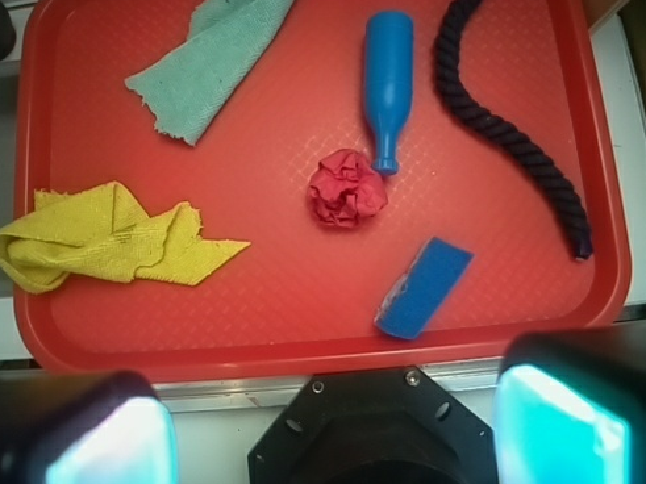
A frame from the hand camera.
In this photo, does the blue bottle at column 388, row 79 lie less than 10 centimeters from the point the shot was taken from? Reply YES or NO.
NO
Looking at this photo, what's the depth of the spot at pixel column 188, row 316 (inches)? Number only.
11
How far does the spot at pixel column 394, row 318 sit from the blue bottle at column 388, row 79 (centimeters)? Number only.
15
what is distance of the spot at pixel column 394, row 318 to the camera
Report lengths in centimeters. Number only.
26
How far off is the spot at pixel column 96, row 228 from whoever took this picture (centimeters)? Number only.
28
